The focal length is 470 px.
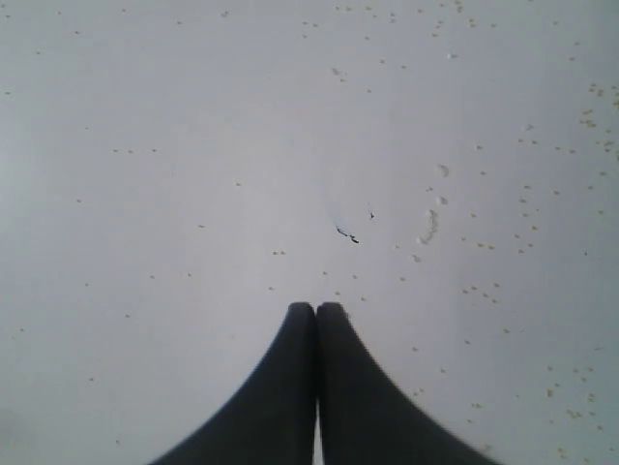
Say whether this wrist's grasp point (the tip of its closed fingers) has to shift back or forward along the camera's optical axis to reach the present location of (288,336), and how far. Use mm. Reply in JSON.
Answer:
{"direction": "back", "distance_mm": 23}

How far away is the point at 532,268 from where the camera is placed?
0.24 meters

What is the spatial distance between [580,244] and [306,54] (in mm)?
172

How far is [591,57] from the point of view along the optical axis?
235mm

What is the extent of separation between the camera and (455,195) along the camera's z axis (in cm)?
24.6

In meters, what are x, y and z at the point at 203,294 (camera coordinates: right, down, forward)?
(-0.060, 0.048, 0.275)

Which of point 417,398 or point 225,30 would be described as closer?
point 417,398

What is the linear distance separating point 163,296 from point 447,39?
212mm

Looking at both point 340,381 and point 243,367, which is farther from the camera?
point 243,367

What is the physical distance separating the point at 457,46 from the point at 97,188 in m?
0.22

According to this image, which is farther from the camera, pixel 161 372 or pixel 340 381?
pixel 161 372

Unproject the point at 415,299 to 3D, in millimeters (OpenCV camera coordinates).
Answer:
(56, 46, 249)

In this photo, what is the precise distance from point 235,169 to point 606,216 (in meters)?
0.19

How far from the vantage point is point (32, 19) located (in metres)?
0.31

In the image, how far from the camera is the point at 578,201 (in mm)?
234

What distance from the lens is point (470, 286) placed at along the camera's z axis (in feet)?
0.80

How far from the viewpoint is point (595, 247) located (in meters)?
0.23

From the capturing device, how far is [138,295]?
0.28m

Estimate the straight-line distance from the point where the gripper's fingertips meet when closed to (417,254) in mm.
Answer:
142

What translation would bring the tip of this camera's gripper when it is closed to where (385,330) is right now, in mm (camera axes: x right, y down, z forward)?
(39, 31, 132)

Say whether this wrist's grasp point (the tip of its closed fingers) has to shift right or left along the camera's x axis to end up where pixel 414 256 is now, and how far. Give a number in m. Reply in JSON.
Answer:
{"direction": "right", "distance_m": 0.054}

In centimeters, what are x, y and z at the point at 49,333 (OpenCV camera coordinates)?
(-15.8, 7.5, 29.5)

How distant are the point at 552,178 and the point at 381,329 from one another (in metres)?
0.11

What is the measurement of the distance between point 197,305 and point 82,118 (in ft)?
0.45

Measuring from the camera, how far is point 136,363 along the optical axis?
0.28m

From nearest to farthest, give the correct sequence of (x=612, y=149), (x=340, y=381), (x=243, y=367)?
1. (x=340, y=381)
2. (x=612, y=149)
3. (x=243, y=367)

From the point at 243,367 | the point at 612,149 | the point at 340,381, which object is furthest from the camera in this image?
the point at 243,367
